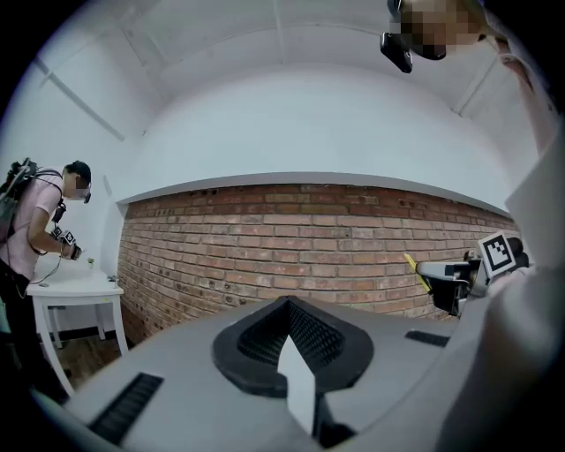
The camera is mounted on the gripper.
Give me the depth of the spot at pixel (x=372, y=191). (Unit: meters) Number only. 0.615
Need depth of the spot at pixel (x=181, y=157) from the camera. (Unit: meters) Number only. 0.679
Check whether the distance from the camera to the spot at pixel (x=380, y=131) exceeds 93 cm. Nope
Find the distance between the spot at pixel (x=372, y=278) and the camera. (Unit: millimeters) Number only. 520
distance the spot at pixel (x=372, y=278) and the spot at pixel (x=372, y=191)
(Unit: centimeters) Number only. 44.0
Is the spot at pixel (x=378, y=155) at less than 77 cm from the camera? Yep
